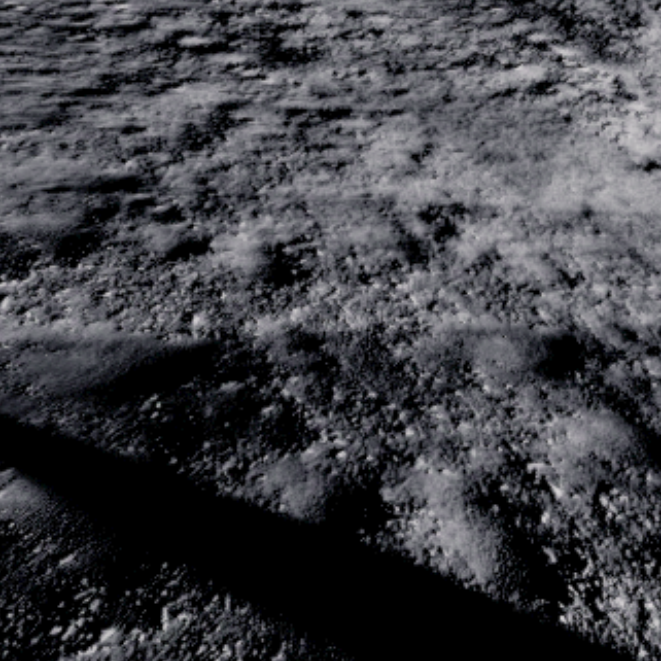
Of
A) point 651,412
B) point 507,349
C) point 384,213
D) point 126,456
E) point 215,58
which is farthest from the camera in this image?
point 215,58

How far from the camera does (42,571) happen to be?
3065mm

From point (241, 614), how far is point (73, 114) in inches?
369

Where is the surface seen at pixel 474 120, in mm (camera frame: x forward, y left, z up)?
(15298, -3310, 4893)

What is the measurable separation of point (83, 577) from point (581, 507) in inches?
124

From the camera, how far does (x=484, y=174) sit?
40.6 feet

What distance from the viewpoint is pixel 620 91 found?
2008 cm

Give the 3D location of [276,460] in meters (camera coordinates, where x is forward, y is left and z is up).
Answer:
(4.23, 0.35, -0.82)

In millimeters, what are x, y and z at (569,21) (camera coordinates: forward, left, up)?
(25477, -9154, 11947)

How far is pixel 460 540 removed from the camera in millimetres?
3849

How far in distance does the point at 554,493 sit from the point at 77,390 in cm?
337

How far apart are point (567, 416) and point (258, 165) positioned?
633 cm

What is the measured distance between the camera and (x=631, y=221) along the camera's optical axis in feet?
39.2

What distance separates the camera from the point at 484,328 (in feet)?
23.5

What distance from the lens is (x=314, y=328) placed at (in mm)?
6309

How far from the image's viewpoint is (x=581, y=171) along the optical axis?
1357 cm

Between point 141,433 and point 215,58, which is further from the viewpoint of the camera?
point 215,58

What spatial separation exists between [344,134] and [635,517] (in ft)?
31.3

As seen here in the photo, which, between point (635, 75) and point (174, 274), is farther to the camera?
point (635, 75)

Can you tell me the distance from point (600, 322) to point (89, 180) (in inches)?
259

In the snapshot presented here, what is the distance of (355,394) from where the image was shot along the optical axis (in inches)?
207

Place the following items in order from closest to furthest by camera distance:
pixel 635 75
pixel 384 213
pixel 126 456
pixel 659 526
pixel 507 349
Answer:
pixel 126 456 < pixel 659 526 < pixel 507 349 < pixel 384 213 < pixel 635 75

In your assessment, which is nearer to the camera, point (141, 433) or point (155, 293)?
point (141, 433)
